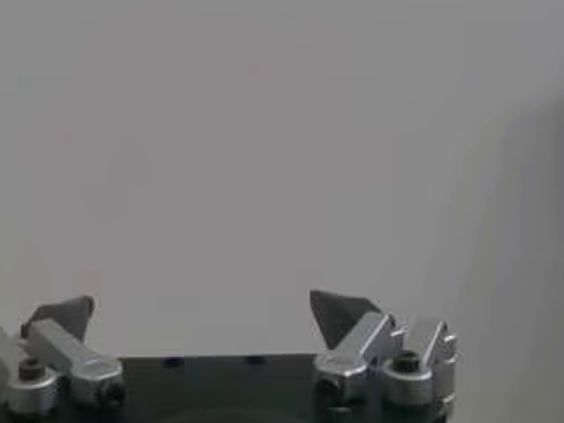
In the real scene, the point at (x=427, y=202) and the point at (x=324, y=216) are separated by 0.11m, point to point.
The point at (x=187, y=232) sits 0.57m from the camera.
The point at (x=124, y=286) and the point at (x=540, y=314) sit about 0.41m from each other.
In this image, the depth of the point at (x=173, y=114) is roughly 0.58m.
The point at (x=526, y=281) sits 0.62m from the camera.
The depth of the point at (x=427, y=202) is 0.61m.
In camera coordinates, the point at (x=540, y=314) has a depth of 0.62m.
